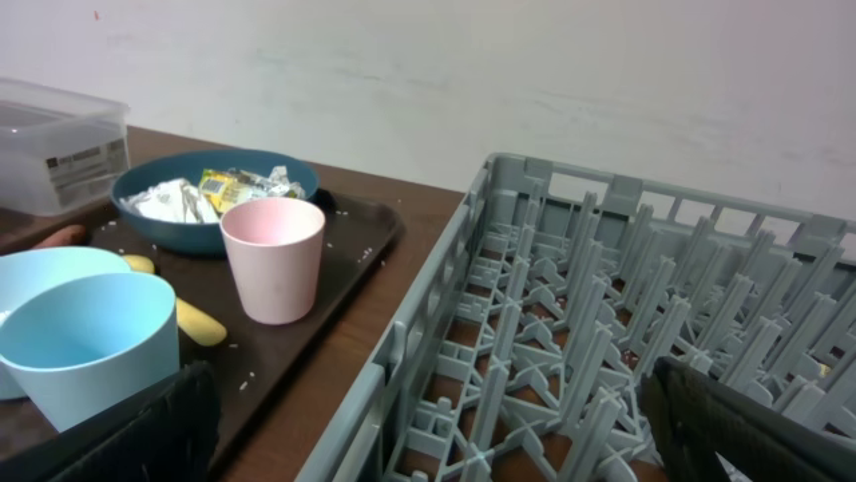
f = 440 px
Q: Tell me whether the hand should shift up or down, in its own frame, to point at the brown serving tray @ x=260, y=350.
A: down
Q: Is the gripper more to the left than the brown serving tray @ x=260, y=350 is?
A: no
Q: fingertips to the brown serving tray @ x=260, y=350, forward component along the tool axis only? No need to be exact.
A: 19 centimetres
